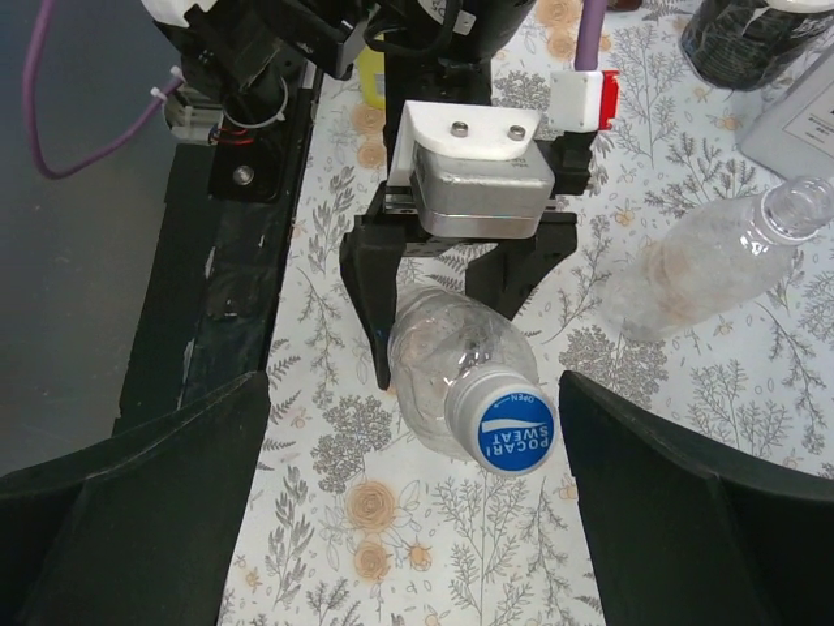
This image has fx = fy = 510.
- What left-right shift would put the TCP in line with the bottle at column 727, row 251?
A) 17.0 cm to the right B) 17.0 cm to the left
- A
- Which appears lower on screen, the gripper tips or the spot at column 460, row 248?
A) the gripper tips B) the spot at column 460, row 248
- A
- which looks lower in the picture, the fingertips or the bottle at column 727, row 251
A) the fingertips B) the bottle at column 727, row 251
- A
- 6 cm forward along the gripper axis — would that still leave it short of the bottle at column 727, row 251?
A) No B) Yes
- B
